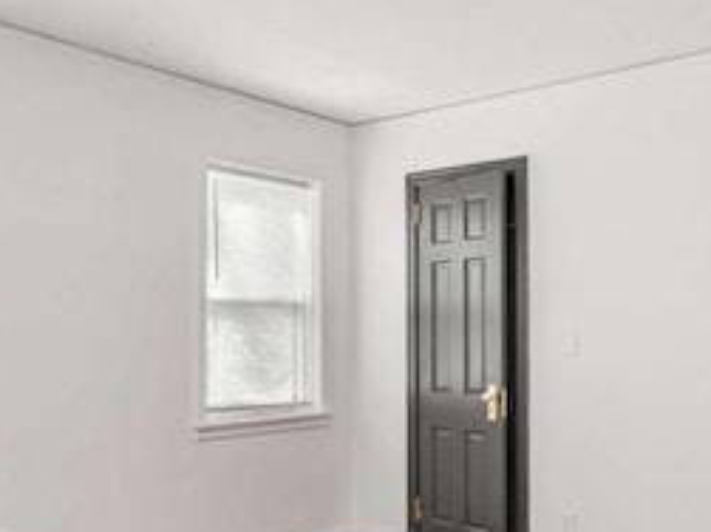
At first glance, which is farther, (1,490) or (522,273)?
(522,273)

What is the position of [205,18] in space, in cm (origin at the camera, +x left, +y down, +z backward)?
(59, -98, -375)

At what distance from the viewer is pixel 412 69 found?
4.33 metres

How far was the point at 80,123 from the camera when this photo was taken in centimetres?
410

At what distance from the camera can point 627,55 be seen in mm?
4047

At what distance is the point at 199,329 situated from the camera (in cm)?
450

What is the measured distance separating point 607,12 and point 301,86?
5.55ft

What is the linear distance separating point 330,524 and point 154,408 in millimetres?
1422

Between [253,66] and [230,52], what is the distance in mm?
211

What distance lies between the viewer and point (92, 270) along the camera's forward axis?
4.08 metres

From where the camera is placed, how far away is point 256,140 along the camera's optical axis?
16.1 ft

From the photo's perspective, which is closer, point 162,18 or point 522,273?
point 162,18

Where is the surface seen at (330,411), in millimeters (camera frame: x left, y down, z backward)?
(138, 862, -5136)

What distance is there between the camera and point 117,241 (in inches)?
165

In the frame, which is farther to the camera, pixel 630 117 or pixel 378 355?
pixel 378 355

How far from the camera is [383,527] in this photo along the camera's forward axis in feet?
16.7

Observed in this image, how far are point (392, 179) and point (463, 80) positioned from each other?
0.90 metres

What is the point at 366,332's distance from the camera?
5266 mm

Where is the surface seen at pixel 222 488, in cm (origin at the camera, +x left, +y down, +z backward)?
(67, 115, -452)

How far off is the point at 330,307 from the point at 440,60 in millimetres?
1652

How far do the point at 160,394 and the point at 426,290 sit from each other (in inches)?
61.8
